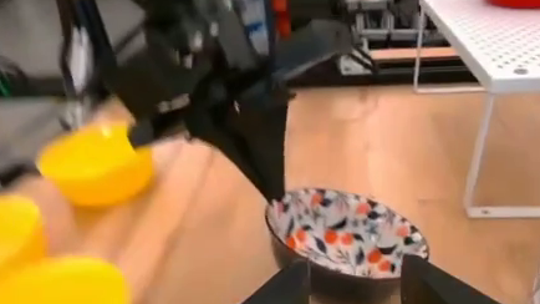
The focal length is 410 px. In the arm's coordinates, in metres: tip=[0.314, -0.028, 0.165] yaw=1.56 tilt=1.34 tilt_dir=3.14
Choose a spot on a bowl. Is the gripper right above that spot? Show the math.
Bowl: at (347, 241)
Where the gripper would land: below the picture
Gap right in the picture ~ 0.011 m
Gap up in the picture ~ 0.171 m
Picture right, in the arm's axes = (cos(yaw), sin(yaw)) = (cos(1.56), sin(1.56)) = (0.011, 1.000)
Picture up, in the arm's axes = (-sin(yaw), cos(yaw)) = (-1.000, 0.011)
Move = gap right * picture right + gap up * picture up = 0.011 * (0.011, 1.000) + 0.171 * (-1.000, 0.011) = (-0.171, 0.013) m
Goal = tip + move = (0.314, -0.028) + (-0.171, 0.013) = (0.143, -0.015) m
Distance to move = sqrt((-0.171)**2 + 0.013**2) = 0.171 m
Lined up (within 0.02 m)? 0.171 >= 0.02, so no
